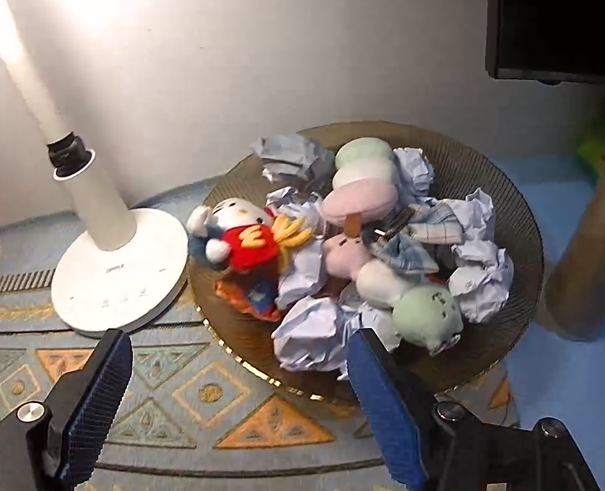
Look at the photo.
Q: Guess how far the red shirt @ (x=245, y=243) is from the lens. Give it in m. Roughly is fine.
A: 0.25 m.
Q: Guess how far the round brown tray @ (x=522, y=243) is from the lens. Give it in m. Roughly is fine.
A: 0.26 m.
Q: Guess how far point (x=53, y=85) is from the lens. Give it in m. Roughly is fine.
A: 0.29 m.
Q: Guess how far point (x=162, y=431) is from the lens. Give it in m. Roughly is fine.
A: 0.25 m.
Q: Guess how far point (x=506, y=22) is from the lens. Give it in m. Roughly is fine.
A: 0.20 m.
Q: Guess how far point (x=82, y=295) is from the lens. Give it in m. Roughly is fine.
A: 0.32 m.
Q: Please report the distance between the lens and point (x=80, y=365). Give it in m. Roughly is fine.
A: 0.29 m.
